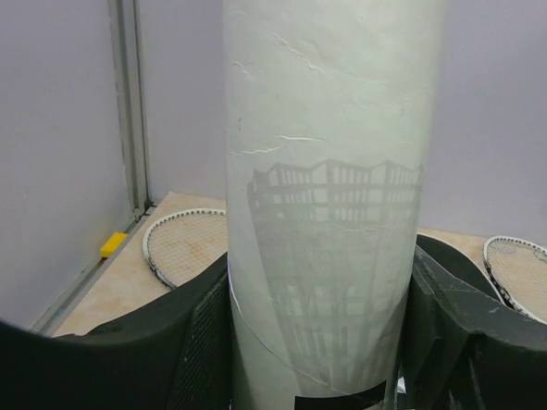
hey which is further back, the spot at pixel (x=513, y=110) or the tube at (x=323, y=162)

The spot at pixel (x=513, y=110).

ok so the spot at pixel (x=521, y=98) and the spot at pixel (x=392, y=305), which one is further away from the camera in this shot

The spot at pixel (x=521, y=98).

Pick the farther one: the spot at pixel (x=271, y=67) or the spot at pixel (x=534, y=133).

The spot at pixel (x=534, y=133).

Would the spot at pixel (x=124, y=88) be more than 130 cm from the camera in this shot?

No.

how far away is the spot at pixel (x=175, y=60) from the camera in this shot

Approximately 64.2 cm.

